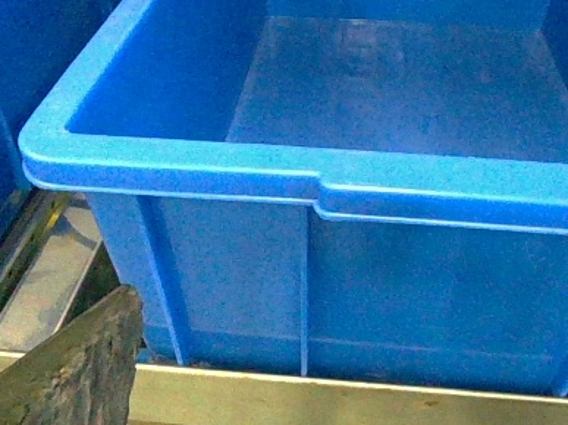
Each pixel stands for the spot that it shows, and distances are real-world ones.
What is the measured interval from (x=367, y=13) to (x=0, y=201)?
0.426 metres

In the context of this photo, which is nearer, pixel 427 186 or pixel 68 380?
pixel 68 380

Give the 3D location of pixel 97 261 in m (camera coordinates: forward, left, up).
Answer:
(0.383, 0.118, -0.031)

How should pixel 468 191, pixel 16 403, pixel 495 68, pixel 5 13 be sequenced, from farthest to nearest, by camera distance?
pixel 495 68, pixel 5 13, pixel 468 191, pixel 16 403

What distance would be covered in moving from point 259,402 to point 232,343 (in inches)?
1.37

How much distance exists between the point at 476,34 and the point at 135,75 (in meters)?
0.459

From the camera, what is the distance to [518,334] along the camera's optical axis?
0.267 m

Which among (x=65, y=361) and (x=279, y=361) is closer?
(x=65, y=361)

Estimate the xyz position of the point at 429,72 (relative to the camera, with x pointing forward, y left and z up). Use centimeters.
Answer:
(57.1, -14.5, 14.0)

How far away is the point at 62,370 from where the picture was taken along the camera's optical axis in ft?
0.261

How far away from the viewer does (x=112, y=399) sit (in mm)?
93

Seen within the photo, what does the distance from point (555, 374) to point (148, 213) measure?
21.2 centimetres

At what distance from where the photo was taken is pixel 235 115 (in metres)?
0.525

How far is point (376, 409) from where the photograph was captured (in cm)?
30.2

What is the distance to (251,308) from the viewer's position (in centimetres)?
27.9

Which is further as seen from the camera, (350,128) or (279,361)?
(350,128)

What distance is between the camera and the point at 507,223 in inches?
7.41

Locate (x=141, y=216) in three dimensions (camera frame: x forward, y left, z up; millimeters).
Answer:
(226, 53, -1)

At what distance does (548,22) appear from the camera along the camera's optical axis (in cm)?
59.6

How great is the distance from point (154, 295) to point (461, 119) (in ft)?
1.132

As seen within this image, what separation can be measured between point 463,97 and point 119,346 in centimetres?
50.1

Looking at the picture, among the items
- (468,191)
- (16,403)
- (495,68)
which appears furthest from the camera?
(495,68)

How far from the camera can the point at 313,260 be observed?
0.795 ft
